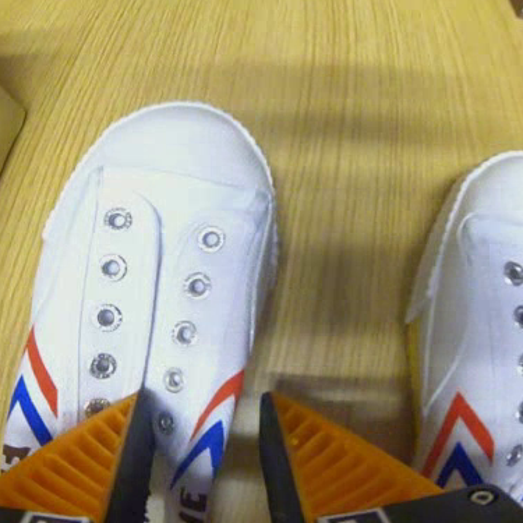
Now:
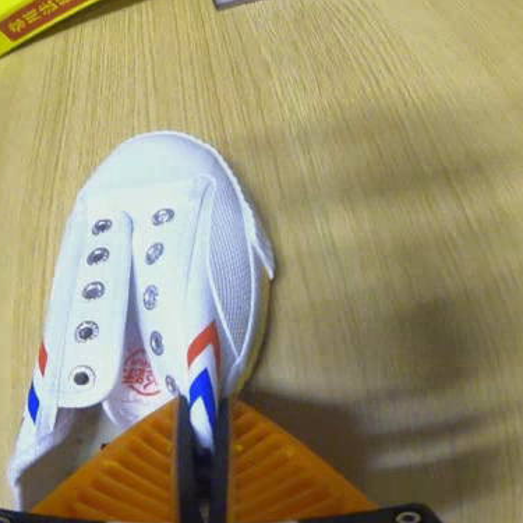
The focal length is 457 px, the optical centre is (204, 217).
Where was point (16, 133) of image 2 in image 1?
[267, 48]
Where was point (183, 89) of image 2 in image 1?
[500, 93]
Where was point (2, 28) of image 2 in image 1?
out of view
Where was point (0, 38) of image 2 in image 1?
out of view
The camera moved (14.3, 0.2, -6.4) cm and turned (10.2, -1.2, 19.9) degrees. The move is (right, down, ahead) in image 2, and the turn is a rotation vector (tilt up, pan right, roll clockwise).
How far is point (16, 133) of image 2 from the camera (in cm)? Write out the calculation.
In image 1: (267, 48)
Lens distortion: too large to triangulate
Depth by eye ≈ 30.3 cm
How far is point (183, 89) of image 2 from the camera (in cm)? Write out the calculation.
In image 1: (500, 93)
Lens distortion: too large to triangulate
Depth by eye ≈ 27.0 cm
